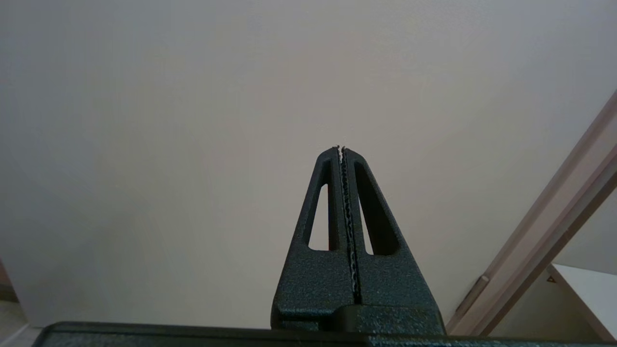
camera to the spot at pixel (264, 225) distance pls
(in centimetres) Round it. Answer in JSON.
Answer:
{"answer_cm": 56}
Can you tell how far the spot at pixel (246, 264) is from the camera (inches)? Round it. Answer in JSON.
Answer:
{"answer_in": 24}
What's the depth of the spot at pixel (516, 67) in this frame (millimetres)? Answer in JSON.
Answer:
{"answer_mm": 417}
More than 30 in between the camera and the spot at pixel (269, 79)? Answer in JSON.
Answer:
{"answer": false}
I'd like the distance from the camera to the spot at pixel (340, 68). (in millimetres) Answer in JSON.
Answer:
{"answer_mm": 414}
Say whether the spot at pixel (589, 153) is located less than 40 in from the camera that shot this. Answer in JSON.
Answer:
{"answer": true}
